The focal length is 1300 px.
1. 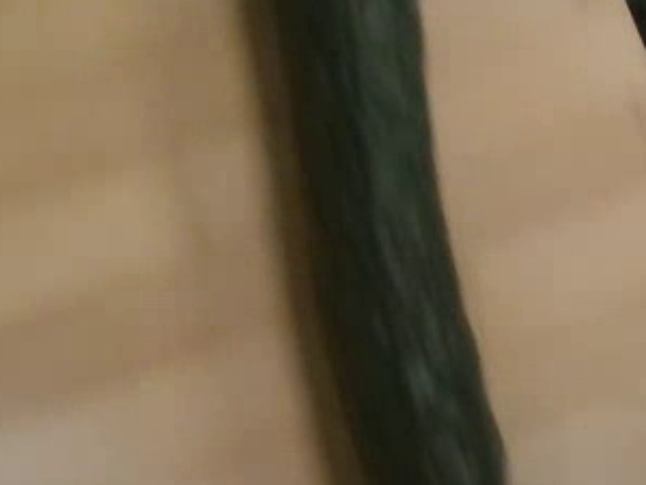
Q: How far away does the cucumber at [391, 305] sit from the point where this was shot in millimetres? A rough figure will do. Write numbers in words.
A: three hundred eight millimetres
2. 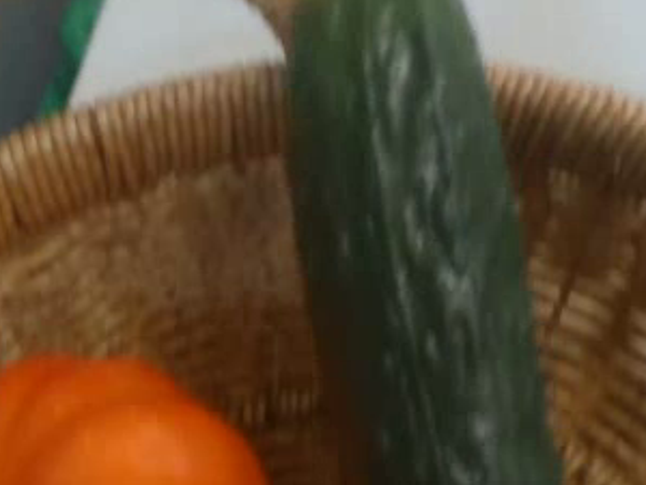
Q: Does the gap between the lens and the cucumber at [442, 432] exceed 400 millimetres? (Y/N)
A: N
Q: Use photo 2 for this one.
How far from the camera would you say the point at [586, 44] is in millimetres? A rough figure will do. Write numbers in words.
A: three hundred thirty-nine millimetres
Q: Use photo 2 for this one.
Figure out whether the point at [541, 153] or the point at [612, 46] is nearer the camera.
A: the point at [541, 153]
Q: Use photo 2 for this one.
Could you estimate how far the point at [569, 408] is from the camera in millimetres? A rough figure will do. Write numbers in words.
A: two hundred sixty-four millimetres
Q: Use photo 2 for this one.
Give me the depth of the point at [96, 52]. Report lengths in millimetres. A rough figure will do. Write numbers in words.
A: three hundred fifty-three millimetres
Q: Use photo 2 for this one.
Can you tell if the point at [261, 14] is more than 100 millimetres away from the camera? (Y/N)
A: Y
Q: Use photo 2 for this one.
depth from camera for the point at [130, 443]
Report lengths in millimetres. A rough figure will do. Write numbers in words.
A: two hundred sixteen millimetres
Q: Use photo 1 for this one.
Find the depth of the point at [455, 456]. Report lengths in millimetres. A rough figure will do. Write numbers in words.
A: three hundred one millimetres
